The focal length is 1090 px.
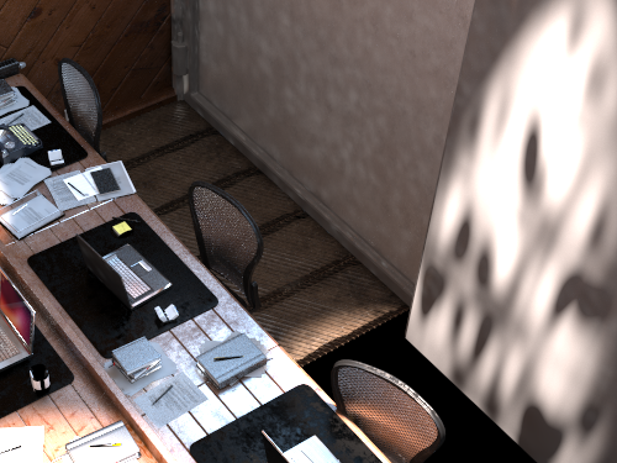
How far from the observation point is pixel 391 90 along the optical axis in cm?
608

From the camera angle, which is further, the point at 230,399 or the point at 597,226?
the point at 230,399

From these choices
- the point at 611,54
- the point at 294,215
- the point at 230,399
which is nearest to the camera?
the point at 611,54

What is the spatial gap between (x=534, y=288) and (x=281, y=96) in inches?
95.6

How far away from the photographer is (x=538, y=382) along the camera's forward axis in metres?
5.47

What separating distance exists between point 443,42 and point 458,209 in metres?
0.84

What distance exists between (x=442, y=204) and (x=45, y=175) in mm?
2240

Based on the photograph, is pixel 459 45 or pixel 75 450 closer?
pixel 75 450

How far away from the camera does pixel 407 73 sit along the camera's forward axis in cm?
591

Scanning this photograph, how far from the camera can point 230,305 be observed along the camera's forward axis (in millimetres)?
5539

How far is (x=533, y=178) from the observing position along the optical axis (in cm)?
495

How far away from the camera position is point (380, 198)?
21.5ft

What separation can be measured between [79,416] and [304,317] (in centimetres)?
190

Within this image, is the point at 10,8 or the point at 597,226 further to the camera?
the point at 10,8

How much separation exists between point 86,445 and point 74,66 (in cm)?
255

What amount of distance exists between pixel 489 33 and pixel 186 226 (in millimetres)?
2795

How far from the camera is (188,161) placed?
7.49 metres

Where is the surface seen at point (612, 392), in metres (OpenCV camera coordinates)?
(1.36, 0.72, 5.07)

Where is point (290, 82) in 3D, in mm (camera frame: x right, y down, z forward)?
(-116, -919, 6856)

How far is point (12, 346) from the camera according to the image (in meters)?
5.17

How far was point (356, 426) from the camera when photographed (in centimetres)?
506

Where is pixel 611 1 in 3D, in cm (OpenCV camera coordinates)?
(111, -84, 426)

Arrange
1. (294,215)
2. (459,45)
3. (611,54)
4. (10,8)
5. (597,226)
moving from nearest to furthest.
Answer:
(611,54)
(597,226)
(459,45)
(10,8)
(294,215)
